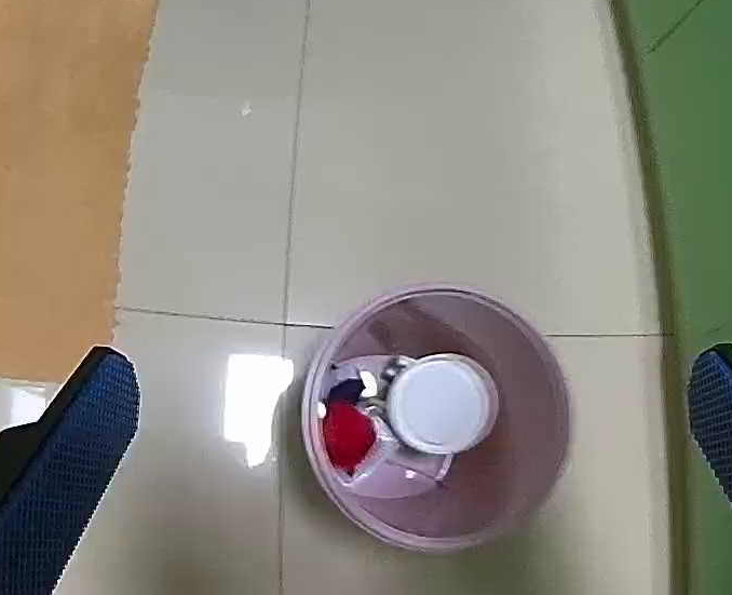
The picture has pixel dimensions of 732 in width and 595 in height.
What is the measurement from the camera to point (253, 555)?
0.635m

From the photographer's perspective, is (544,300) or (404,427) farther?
(544,300)

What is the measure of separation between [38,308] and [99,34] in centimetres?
34.3

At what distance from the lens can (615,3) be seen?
35.43 inches

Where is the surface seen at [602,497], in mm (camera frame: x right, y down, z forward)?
(268, 242, 718)

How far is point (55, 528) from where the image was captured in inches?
3.35

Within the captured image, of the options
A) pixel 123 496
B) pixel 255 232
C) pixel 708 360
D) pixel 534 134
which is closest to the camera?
pixel 708 360

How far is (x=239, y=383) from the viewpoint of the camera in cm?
67.4

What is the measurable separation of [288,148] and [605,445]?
50.5 centimetres

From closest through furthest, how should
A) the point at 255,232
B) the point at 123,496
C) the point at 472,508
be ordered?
the point at 472,508 → the point at 123,496 → the point at 255,232

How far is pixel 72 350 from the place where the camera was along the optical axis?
64.6 cm

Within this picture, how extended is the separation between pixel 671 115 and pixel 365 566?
0.647m

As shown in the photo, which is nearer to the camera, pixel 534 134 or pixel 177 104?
pixel 177 104

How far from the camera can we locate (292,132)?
0.749 metres

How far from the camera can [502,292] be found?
75.5 cm

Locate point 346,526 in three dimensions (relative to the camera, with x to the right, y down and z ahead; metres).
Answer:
(-0.023, 0.238, 0.660)

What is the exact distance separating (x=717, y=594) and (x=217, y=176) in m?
0.734

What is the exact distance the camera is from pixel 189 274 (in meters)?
0.689

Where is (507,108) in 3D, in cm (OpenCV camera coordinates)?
(18.3, -24.1, 81.6)

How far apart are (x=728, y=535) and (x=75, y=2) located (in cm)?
99.9

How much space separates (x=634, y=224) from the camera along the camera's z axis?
2.669 ft

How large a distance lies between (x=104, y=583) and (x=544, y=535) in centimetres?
46.8
